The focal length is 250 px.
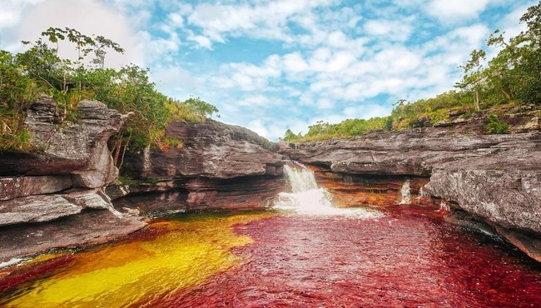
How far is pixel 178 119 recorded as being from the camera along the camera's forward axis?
27.9m

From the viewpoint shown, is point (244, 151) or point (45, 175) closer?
point (45, 175)

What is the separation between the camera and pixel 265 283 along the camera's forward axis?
9.40 metres

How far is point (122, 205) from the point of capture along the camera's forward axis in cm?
2295

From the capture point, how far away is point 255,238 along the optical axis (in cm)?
1564

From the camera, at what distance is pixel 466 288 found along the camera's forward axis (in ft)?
28.2

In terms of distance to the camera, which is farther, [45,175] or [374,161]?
[374,161]

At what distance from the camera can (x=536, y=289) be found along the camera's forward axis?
8.43 metres

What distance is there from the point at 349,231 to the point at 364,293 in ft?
27.5

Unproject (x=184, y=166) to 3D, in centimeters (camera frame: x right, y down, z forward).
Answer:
(-896, 126, 2583)

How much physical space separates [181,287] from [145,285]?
1468 millimetres

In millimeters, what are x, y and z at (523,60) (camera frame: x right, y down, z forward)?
(23267, -8596, 22797)

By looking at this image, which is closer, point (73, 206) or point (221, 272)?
point (221, 272)

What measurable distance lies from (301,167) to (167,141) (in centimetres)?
1728

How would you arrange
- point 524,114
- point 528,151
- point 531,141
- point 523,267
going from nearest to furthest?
point 523,267, point 528,151, point 531,141, point 524,114

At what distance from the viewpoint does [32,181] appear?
14.7 metres

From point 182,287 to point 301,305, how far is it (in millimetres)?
4504

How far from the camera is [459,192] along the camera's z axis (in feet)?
45.4

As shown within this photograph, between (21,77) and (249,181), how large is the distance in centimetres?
2110

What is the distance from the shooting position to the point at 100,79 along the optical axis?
2073 cm

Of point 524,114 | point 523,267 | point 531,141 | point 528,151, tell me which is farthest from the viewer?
point 524,114

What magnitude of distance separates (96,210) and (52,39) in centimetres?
1318

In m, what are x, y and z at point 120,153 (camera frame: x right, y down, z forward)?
(-14.62, -0.04, 24.17)
